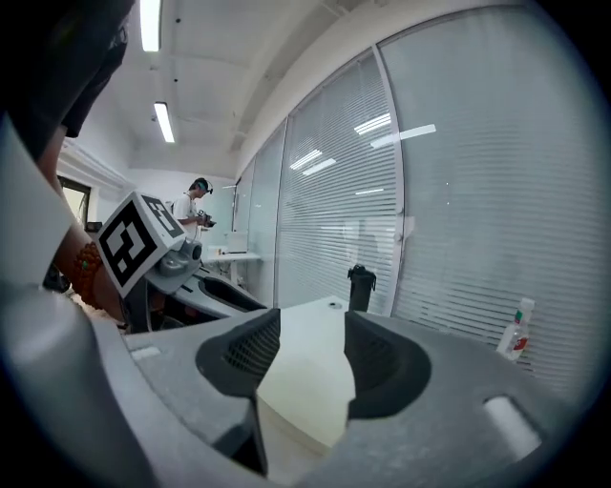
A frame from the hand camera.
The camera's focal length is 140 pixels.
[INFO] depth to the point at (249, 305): 17.8 centimeters
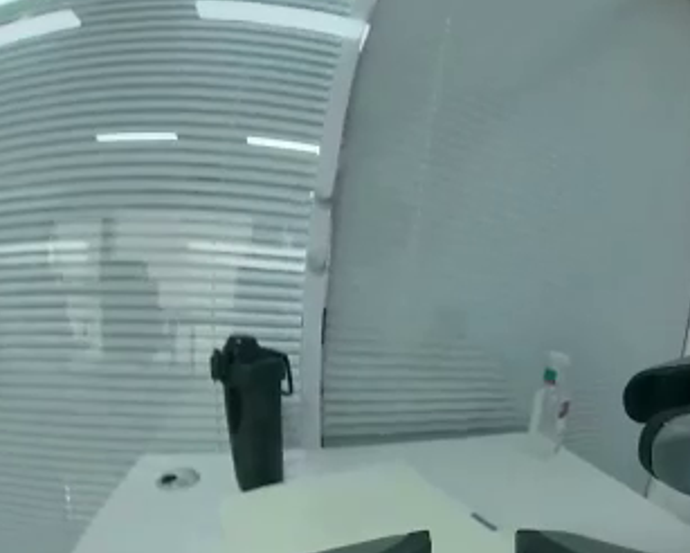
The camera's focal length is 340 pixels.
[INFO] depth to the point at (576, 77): 68.3 centimeters
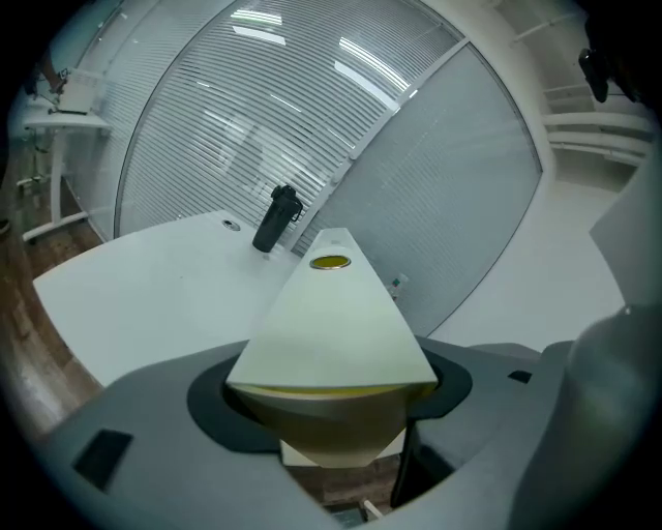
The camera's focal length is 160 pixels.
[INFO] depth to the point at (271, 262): 46.8 centimeters
